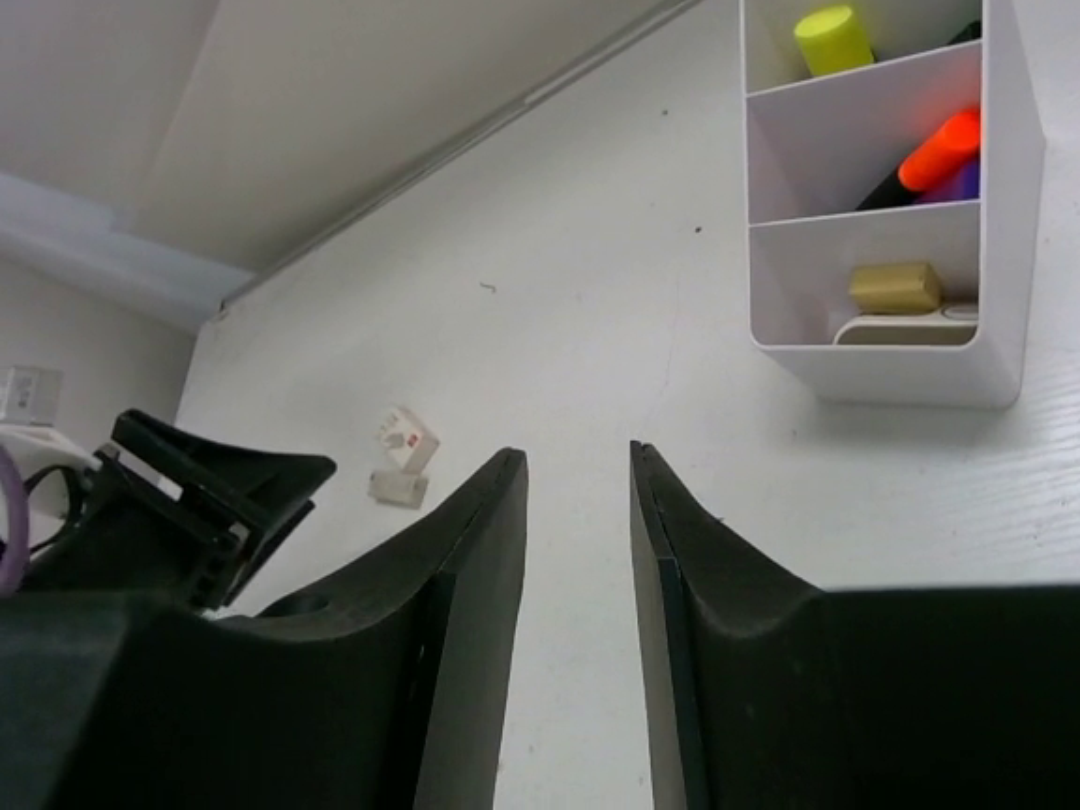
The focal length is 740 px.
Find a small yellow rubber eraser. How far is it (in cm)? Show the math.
Pixel: (893, 285)
Edge pixels: (850, 288), (940, 288)
Apparent size = 940 − 850 = 90 px
Actual size ≈ 3.6 cm
Depth = focal length × actual size ÷ apparent size = 740 × 3.6 ÷ 90 = 29.6 cm
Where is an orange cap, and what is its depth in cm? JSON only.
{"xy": [951, 145], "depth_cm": 27.6}
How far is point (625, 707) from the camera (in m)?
0.368
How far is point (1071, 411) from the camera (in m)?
0.296
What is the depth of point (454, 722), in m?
0.081
